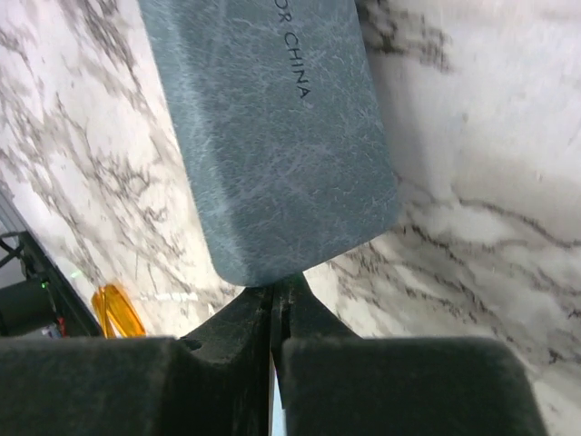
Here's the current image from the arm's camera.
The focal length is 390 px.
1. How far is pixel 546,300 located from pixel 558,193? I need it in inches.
~1.5 inches
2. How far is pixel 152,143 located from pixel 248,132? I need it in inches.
~7.2 inches
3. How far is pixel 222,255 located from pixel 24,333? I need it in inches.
~18.8 inches
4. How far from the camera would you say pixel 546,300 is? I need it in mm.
~132 millimetres
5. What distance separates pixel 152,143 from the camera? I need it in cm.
~26.8 centimetres
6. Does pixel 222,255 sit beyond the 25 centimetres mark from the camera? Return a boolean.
False
